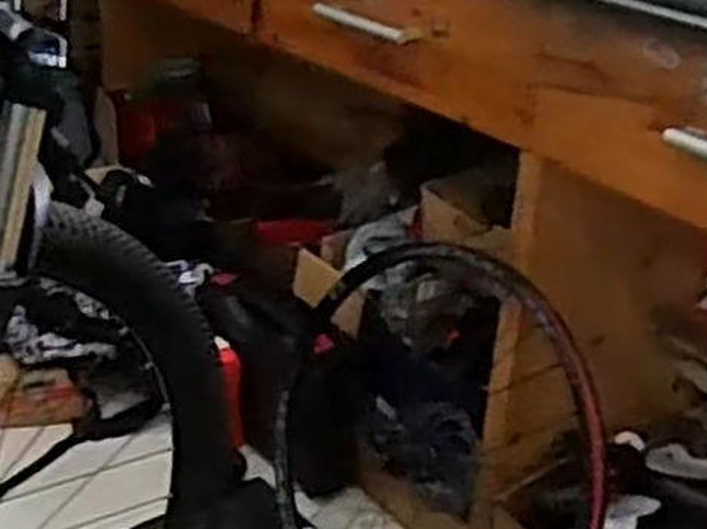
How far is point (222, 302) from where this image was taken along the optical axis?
179.9cm

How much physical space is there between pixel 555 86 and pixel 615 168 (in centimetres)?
10.5

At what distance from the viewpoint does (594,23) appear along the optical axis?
1131mm

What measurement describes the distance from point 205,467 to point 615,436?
620 mm

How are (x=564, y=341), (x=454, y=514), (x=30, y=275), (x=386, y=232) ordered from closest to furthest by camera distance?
(x=30, y=275) < (x=564, y=341) < (x=454, y=514) < (x=386, y=232)

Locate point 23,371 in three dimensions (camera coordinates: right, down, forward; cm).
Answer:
(-55.7, 18.2, 182.5)

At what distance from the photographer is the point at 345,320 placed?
1657mm

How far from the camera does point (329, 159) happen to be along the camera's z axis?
1975 millimetres

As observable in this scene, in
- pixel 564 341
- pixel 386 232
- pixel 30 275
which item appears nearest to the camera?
pixel 30 275

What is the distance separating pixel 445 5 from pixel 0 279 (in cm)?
73.6

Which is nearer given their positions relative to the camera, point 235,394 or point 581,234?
point 581,234

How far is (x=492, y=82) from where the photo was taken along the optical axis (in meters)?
1.280

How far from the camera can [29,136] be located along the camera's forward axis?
73.5cm

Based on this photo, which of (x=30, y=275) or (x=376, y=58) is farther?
(x=376, y=58)

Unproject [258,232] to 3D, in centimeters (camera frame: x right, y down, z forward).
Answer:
(-15.0, -5.0, 173.9)

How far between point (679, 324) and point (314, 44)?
0.639 m

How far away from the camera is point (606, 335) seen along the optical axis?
1.414m

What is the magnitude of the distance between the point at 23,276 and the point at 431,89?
2.386ft

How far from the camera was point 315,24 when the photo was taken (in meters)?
1.592

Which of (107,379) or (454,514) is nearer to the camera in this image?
(454,514)

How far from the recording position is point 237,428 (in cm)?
188.9

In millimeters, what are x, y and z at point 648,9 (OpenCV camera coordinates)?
(271, -238, 1069)

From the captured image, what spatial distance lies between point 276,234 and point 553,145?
62.1 cm
